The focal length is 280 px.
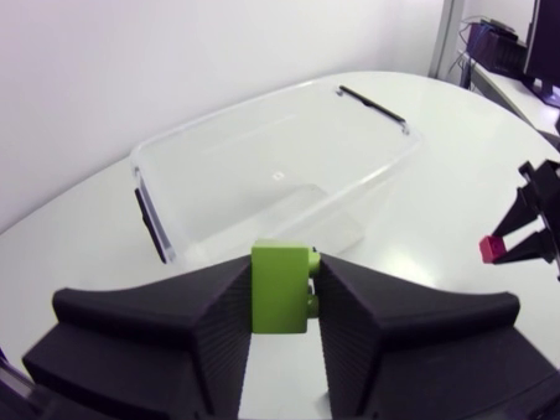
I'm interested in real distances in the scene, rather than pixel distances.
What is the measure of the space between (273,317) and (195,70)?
58.7cm

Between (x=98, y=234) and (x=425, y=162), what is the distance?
63.3 centimetres

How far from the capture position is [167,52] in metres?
0.471

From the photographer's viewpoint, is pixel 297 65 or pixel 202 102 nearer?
pixel 202 102

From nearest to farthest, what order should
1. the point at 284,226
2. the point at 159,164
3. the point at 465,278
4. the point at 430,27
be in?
1. the point at 284,226
2. the point at 159,164
3. the point at 465,278
4. the point at 430,27

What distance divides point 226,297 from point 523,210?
0.350m

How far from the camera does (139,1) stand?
0.360 meters

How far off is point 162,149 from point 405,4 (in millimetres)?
1084

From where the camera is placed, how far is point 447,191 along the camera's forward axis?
458 millimetres

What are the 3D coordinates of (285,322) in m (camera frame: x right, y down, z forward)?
(0.002, 0.041, 0.096)

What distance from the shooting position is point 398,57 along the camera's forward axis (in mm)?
982

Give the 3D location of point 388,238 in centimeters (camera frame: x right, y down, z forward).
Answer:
(16.3, 4.5, 40.1)

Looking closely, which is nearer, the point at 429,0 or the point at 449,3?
the point at 449,3

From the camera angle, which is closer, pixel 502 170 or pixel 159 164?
pixel 159 164

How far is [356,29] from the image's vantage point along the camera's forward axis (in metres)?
0.743

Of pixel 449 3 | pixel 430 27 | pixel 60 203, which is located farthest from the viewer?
pixel 430 27

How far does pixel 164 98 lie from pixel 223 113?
1.039 feet

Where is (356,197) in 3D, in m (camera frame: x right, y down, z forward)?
(0.065, -0.010, 0.233)

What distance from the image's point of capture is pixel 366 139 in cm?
34.6

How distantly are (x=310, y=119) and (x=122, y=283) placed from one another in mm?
367

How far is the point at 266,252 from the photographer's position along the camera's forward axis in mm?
96

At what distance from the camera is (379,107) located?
0.303m

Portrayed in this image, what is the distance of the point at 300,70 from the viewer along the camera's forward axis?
2.388 ft
